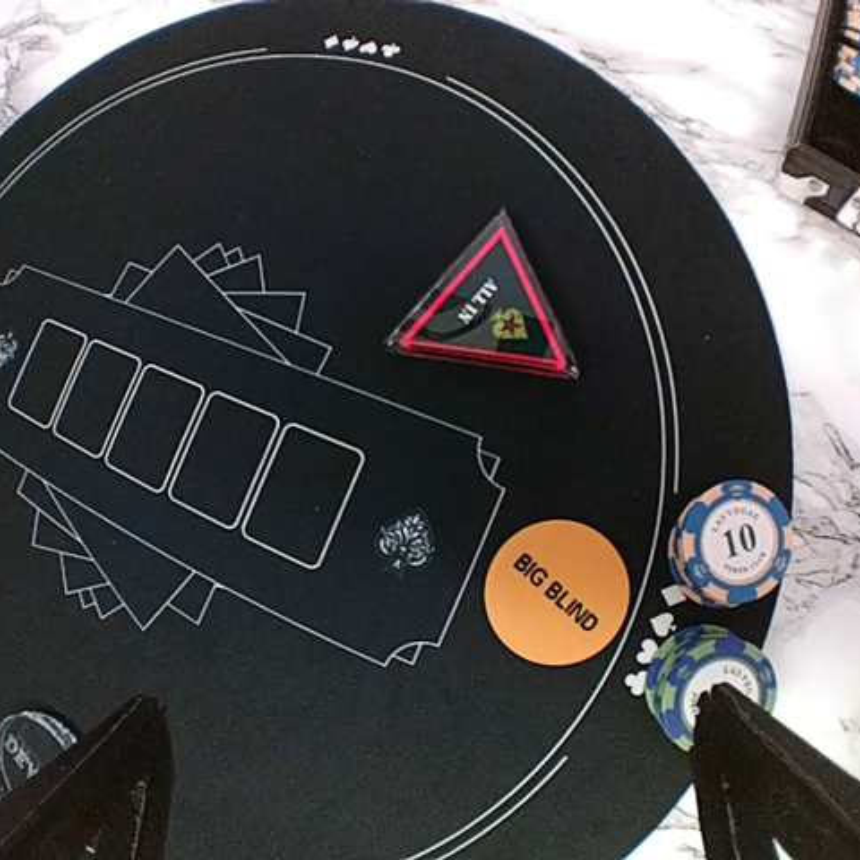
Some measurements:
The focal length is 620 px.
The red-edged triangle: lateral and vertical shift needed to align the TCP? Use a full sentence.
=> To point right at the red-edged triangle, I need to shift 21 millimeters right and 28 millimeters up.
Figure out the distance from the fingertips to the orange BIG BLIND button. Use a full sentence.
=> From the fingertips, the distance to the orange BIG BLIND button comes to 112 millimeters.
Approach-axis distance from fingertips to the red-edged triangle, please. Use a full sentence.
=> The forward distance from the fingertips along the gripper's pointing direction to the red-edged triangle is 152 millimeters.
